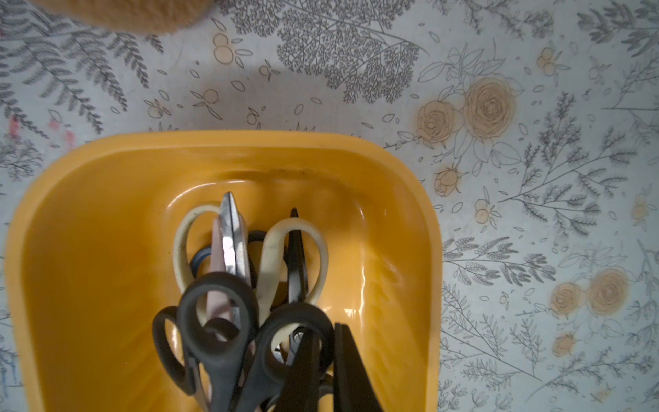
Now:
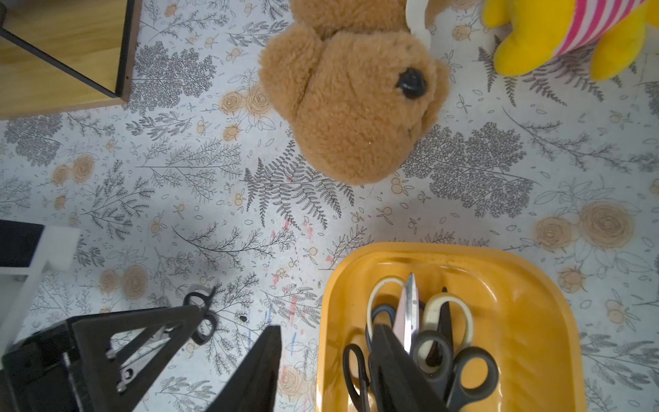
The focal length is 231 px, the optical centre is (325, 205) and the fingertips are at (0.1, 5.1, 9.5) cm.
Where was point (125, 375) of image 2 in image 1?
out of view
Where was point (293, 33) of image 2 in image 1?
out of view
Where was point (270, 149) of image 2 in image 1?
out of view
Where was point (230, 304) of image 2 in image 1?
out of view
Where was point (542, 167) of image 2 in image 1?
[432, 24]
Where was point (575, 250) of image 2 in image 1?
[455, 144]
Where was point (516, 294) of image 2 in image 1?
[383, 205]
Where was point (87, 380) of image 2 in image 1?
out of view
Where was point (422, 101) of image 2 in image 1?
out of view
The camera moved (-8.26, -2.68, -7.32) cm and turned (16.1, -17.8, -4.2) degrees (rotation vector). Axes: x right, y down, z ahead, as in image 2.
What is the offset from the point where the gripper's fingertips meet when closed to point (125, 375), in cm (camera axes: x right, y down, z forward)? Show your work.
Same point in image 1: out of view, so can't triangulate
Depth ≈ 15.9 cm
Right of the camera ≈ -13.9 cm
Down from the camera ≈ 10.9 cm
Offset = (right, down, depth) − fingertips = (-13.9, 10.9, 15.9) − (0.1, 5.1, 9.5) = (-14.0, 5.8, 6.4) cm
Between the fingers? no
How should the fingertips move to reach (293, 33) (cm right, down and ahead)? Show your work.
Same point in image 1: out of view, so can't triangulate
Depth ≈ 17.3 cm
Right of the camera ≈ -2.4 cm
Down from the camera ≈ -12.0 cm
Offset = (right, down, depth) − fingertips = (-2.4, -12.0, 17.3) − (0.1, 5.1, 9.5) = (-2.5, -17.1, 7.8) cm
Between the fingers? no
